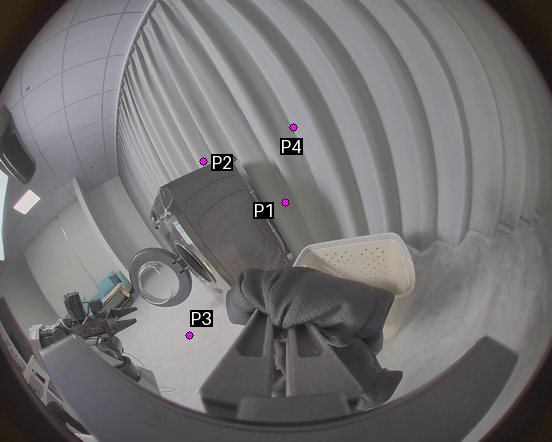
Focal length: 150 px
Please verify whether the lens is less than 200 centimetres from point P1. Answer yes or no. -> Yes
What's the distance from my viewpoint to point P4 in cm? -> 68
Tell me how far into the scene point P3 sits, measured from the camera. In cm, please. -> 86
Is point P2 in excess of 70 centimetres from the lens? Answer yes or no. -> Yes
